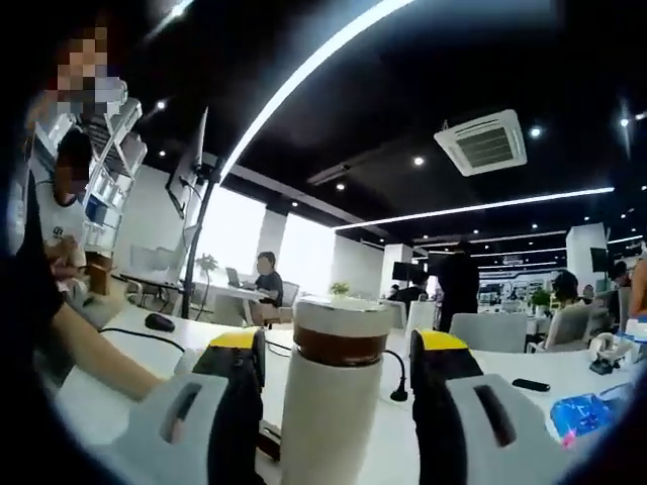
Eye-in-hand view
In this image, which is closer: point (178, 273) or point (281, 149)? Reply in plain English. Point (178, 273) is closest.
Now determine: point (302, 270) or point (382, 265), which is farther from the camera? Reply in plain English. Point (382, 265), it's more distant.
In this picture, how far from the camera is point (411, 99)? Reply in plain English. About 1.91 m from the camera.
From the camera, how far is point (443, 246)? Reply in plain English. The depth is 5.80 m.
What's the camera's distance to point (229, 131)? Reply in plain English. It's 2.72 m away.
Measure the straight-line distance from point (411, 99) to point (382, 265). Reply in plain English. It's about 5.58 m.
